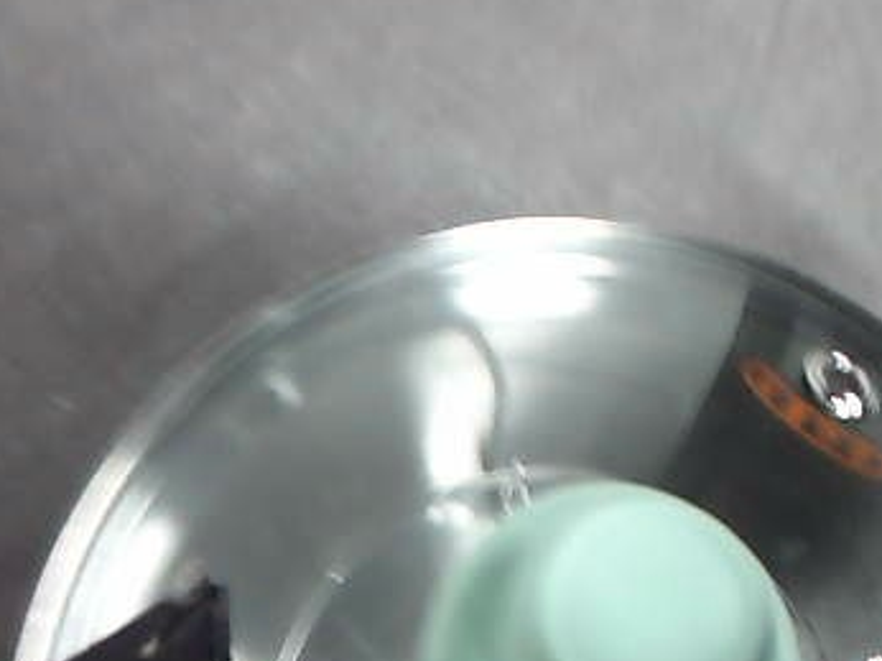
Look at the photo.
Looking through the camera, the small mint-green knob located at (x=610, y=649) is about 131mm away.
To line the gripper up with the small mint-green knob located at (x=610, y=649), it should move 3mm to the right and 8mm down.
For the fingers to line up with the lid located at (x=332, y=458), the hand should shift 42mm to the left.
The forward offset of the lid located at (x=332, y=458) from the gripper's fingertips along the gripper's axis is 71mm.
